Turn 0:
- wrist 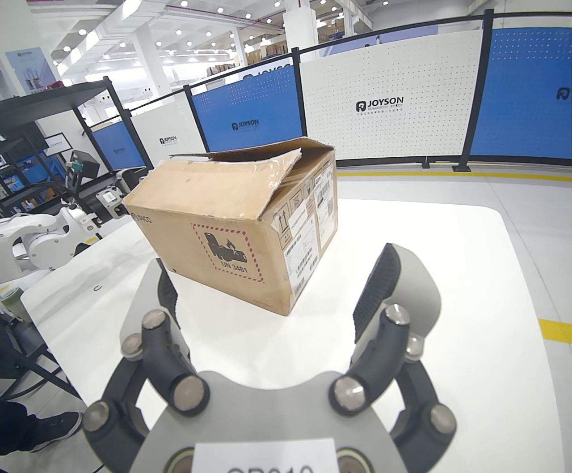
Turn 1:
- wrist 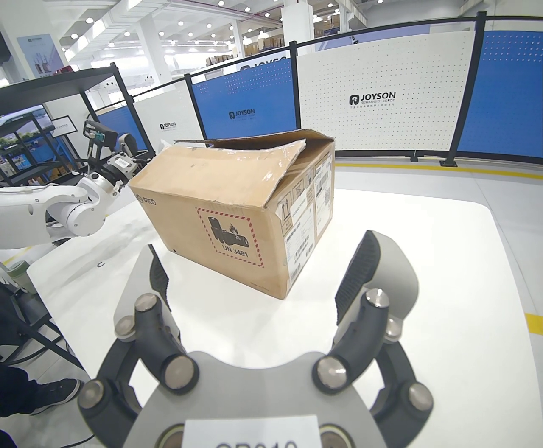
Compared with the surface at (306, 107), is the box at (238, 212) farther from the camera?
no
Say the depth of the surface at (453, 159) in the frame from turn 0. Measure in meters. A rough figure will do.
Depth: 2.00 metres.
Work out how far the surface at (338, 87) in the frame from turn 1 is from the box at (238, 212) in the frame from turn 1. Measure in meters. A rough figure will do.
Approximately 2.38 metres.
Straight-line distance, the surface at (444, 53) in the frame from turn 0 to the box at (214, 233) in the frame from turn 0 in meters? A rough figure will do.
approx 2.45 metres
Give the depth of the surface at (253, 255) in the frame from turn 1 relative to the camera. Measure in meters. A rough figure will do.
Depth: 0.28 metres.
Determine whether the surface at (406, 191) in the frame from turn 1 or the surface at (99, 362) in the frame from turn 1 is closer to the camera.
It looks like the surface at (99, 362) in the frame from turn 1 is nearer.
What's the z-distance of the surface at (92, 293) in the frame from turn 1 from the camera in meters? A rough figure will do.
The camera is 0.41 metres from the surface at (92, 293) in the frame from turn 1.
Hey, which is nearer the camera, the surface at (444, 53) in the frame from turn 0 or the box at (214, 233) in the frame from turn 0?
The closer one is the box at (214, 233) in the frame from turn 0.
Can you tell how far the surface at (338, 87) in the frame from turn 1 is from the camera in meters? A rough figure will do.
Maybe 2.00 metres.
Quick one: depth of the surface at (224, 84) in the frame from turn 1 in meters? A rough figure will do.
I'd estimate 2.45 metres.
